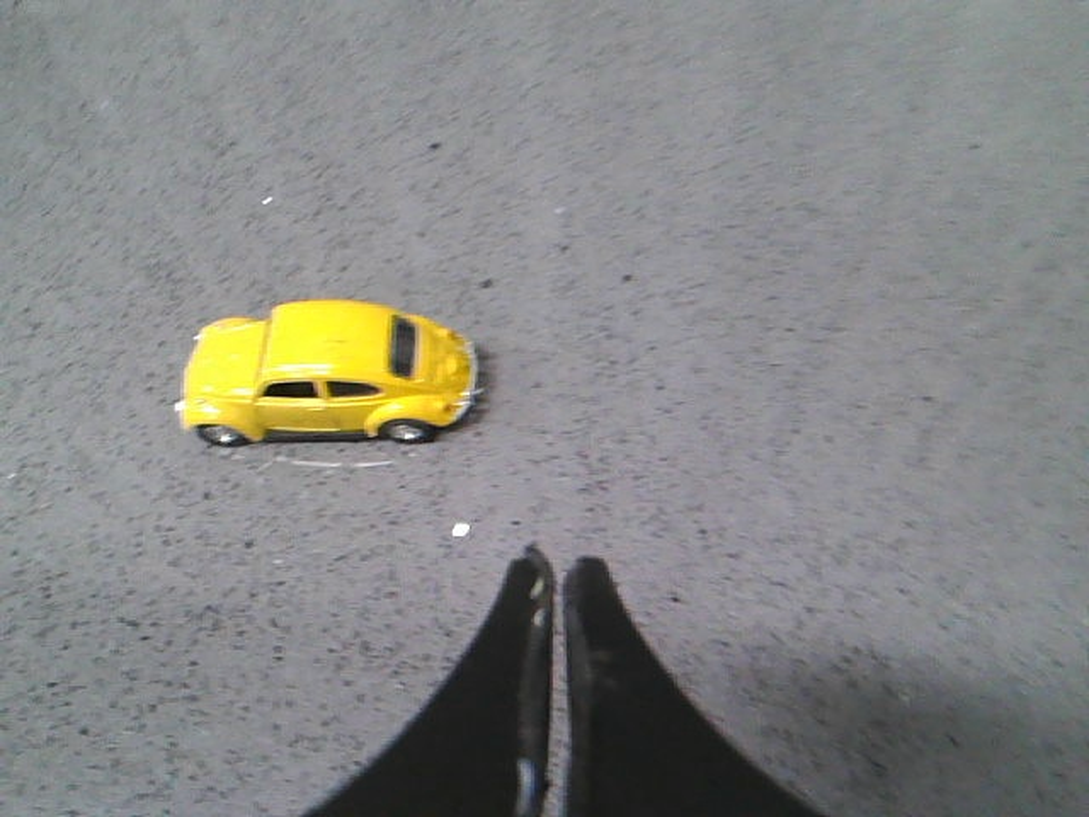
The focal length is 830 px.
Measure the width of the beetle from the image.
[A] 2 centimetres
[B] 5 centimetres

B

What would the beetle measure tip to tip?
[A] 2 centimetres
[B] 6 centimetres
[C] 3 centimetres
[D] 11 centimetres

D

